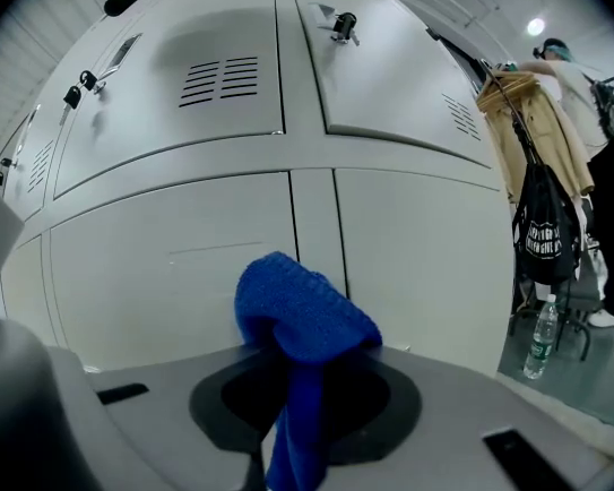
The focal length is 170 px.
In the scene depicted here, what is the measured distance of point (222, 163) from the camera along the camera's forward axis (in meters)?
0.104

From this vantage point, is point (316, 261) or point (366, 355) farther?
point (316, 261)

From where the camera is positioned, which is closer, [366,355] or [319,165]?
[366,355]

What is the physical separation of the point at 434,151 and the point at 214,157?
0.196 metres

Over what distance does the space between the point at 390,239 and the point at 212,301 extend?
0.437ft

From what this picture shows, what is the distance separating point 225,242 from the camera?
0.102 meters

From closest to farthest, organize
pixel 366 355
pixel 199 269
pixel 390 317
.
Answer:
pixel 366 355
pixel 199 269
pixel 390 317

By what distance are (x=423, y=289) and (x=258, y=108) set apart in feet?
0.645

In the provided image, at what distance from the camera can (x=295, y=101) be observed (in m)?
0.115

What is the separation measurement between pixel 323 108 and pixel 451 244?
16.5 centimetres

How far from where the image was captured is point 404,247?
123mm

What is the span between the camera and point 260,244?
4.17 inches

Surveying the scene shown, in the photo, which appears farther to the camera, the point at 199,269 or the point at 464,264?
the point at 464,264

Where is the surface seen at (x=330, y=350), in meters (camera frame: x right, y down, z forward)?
(0.011, 0.047, 0.068)

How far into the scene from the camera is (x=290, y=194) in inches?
4.37

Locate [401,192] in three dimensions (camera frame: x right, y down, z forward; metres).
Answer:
(0.076, -0.043, 0.125)

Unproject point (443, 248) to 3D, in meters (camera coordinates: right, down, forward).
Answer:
(0.124, 0.001, 0.131)

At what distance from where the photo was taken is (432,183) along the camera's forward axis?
0.132 meters

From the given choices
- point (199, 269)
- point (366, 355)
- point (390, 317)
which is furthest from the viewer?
point (390, 317)

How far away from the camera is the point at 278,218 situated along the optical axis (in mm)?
108

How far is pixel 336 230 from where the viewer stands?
0.375ft

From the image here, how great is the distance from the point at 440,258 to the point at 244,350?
167 mm

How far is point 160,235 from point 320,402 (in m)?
0.148
